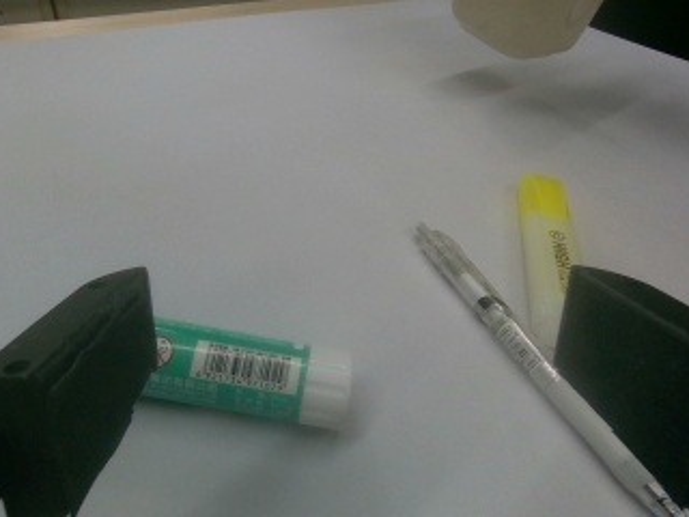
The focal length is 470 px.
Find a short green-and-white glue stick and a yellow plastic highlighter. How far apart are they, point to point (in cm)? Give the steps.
Short green-and-white glue stick: pixel (246, 373), depth ≈ 14.1 cm
Yellow plastic highlighter: pixel (545, 253), depth ≈ 21.5 cm
Difference in the image plane ≈ 13.3 cm
Depth difference = 21.5 - 14.1 = 7.4 cm
Distance = √(difference in the image plane² + depth difference²) = √(13.3² + 7.4²) = 15.2 cm
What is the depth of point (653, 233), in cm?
26.1
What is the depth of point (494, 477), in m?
0.151
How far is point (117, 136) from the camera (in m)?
0.271
